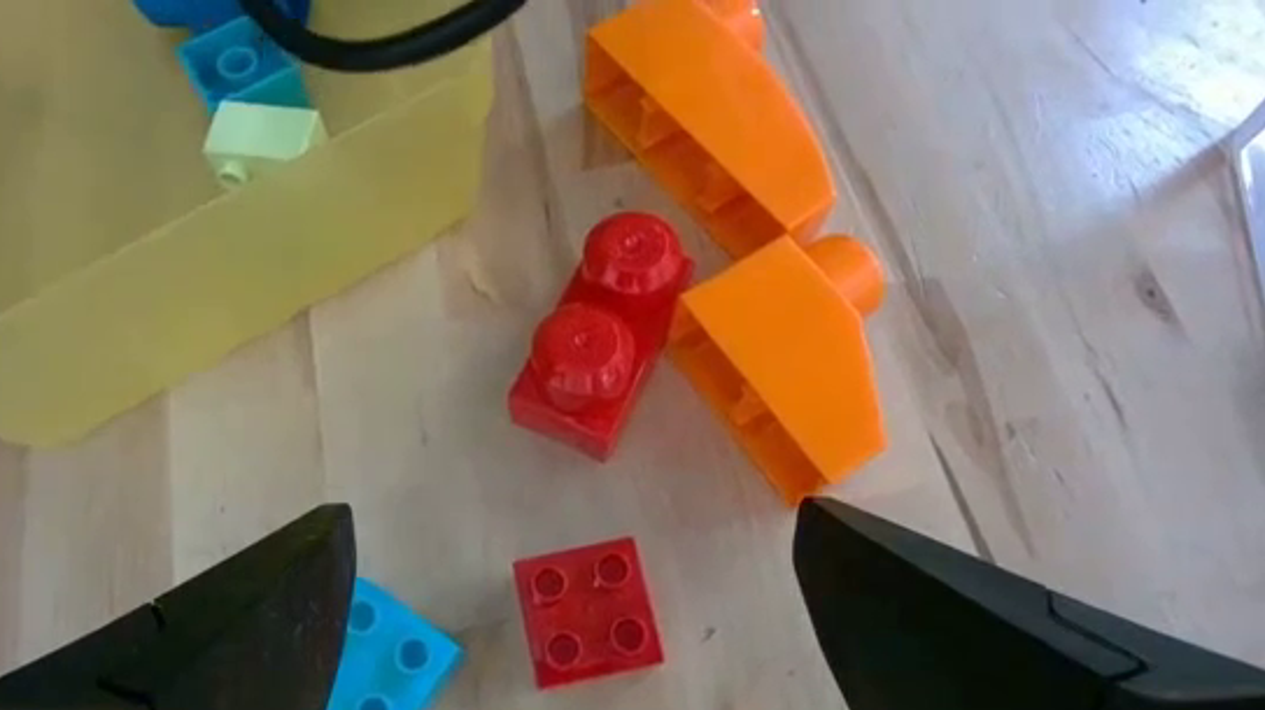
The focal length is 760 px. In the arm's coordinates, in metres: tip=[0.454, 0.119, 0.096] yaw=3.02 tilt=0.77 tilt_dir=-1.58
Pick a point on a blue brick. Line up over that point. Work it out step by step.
Blue brick: pixel (380, 666)
Spot straight below the gripper: (600, 623)
Gap right in the image ≈ -0.052 m
Gap up in the image ≈ -0.010 m
Image right, in the arm's axes = (cos(yaw), sin(yaw)) = (cos(3.02), sin(3.02)) = (-0.993, 0.121)
Image up, in the arm's axes = (-sin(yaw), cos(yaw)) = (-0.121, -0.993)
Move = gap right · image right + gap up · image up = -0.052 · (-0.993, 0.121) + (-0.010) · (-0.121, -0.993) = (0.053, 0.004) m
Target = tip + move = (0.454, 0.119) + (0.053, 0.004) = (0.507, 0.123) m
Length of the move = √(0.053² + 0.004²) = 0.053 m
Lined up to begin with (within 0.02 m)? 0.053 ≥ 0.02, so no
